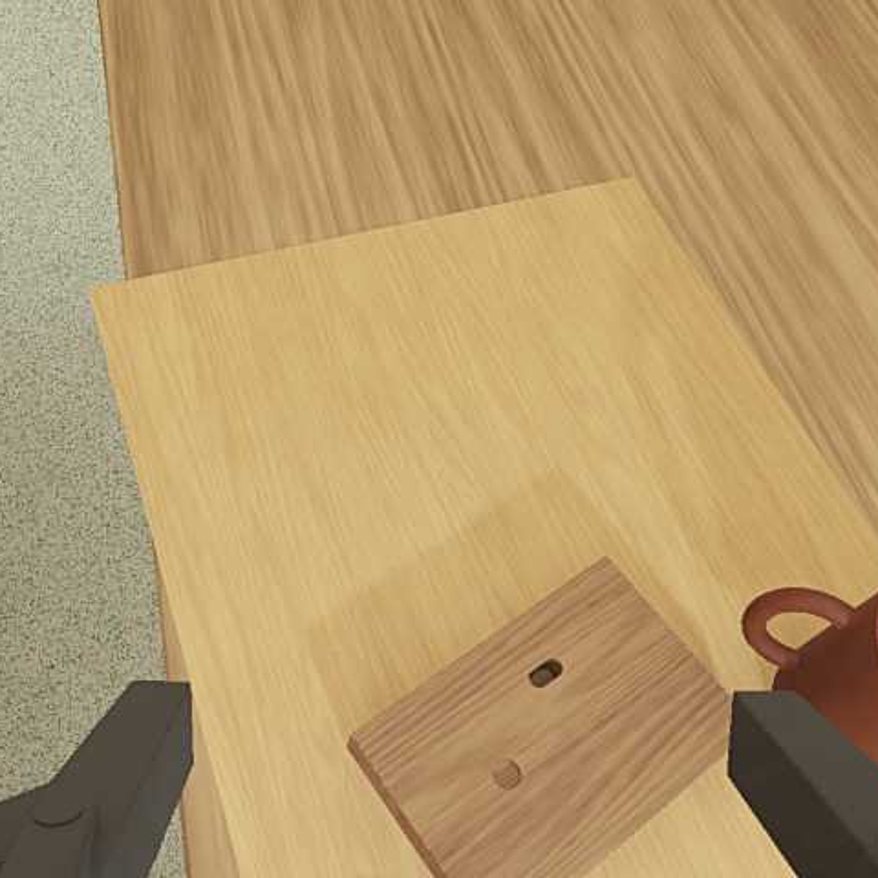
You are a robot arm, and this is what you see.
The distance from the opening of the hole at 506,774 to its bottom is 3 mm.
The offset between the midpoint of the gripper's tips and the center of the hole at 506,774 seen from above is 79 mm.
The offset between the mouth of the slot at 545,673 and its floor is 15 mm.
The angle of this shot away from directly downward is 32°.
